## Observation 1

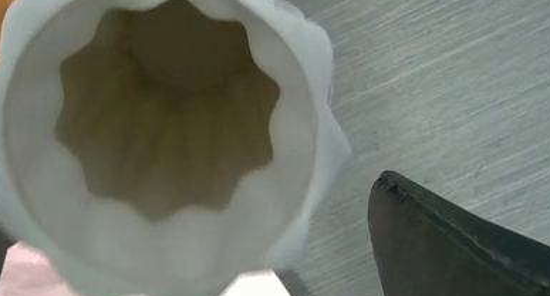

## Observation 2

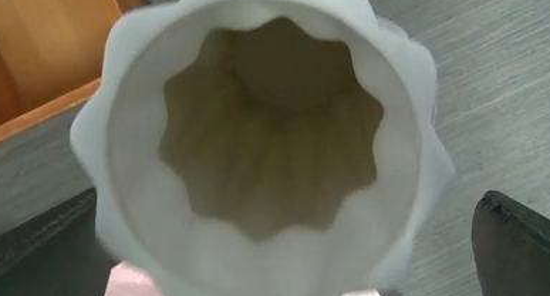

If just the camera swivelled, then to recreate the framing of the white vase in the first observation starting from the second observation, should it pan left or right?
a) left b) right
b
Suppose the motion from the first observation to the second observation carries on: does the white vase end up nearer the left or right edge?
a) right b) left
a
